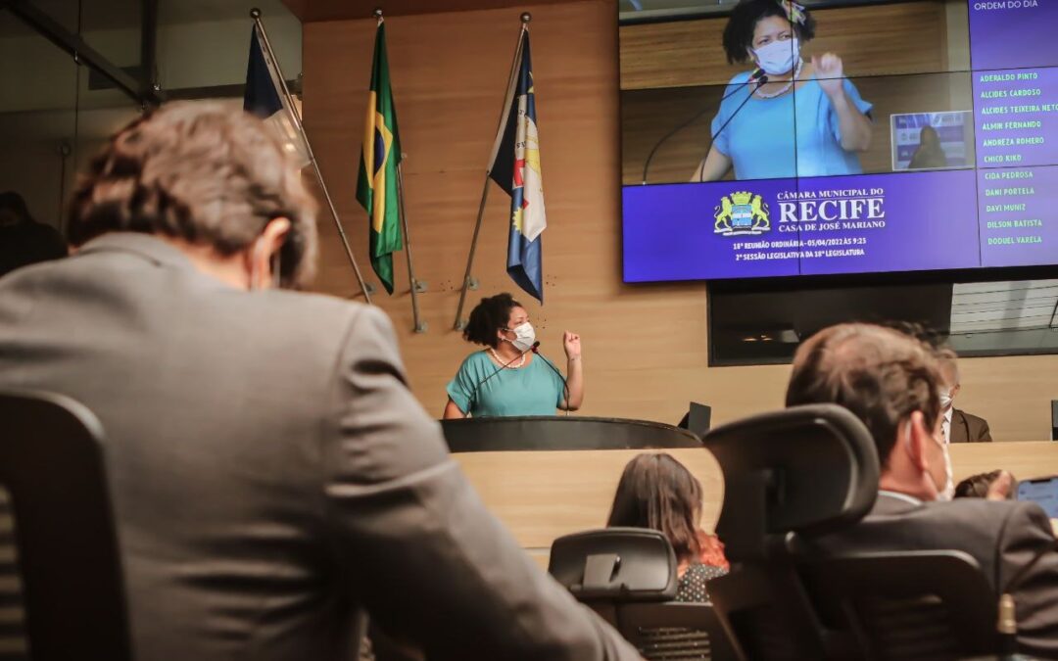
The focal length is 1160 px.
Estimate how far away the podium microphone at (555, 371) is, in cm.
593.6
